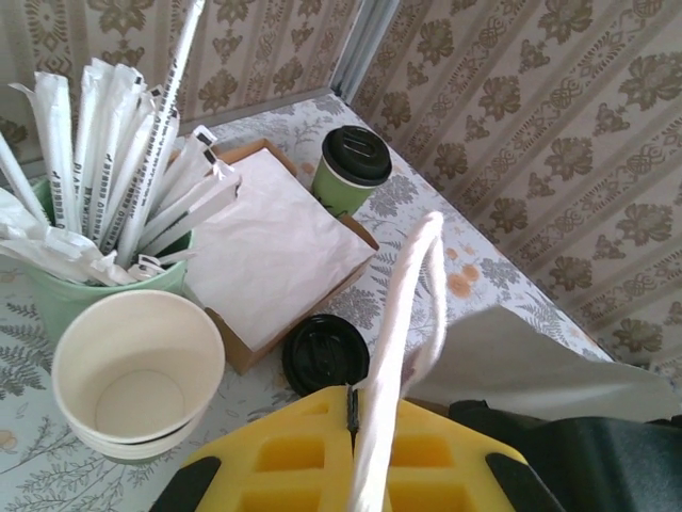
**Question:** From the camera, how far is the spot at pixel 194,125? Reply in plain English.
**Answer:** Along the camera's viewing axis, the spot at pixel 194,125 is 0.591 meters out.

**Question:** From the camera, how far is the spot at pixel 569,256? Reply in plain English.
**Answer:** Along the camera's viewing axis, the spot at pixel 569,256 is 0.682 meters out.

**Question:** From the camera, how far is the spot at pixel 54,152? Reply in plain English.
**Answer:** Along the camera's viewing axis, the spot at pixel 54,152 is 0.252 meters out.

